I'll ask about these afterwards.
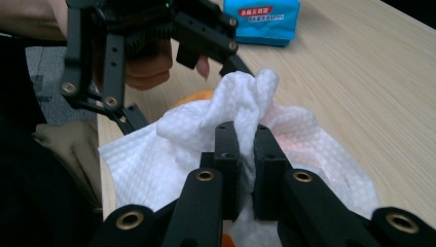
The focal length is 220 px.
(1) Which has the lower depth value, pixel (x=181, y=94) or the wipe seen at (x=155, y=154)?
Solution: The wipe seen at (x=155, y=154).
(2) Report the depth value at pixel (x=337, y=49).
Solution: 14.3 inches.
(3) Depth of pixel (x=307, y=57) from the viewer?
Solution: 13.7 inches.
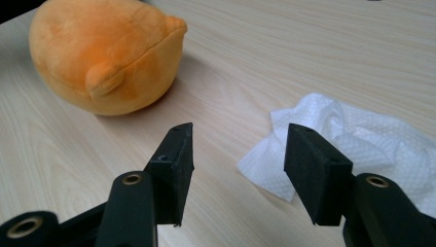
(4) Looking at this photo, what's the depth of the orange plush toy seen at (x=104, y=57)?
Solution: 6.6 inches.
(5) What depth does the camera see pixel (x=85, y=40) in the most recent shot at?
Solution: 6.6 inches.
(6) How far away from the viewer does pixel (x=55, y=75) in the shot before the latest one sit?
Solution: 49.8 inches.
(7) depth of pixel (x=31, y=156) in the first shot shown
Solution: 10.4 inches.
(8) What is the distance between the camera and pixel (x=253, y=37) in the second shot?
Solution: 11.5 inches.
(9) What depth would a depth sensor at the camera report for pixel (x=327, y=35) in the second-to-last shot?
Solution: 15.4 inches.
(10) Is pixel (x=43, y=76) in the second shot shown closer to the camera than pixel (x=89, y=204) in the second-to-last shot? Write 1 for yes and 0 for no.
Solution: 1
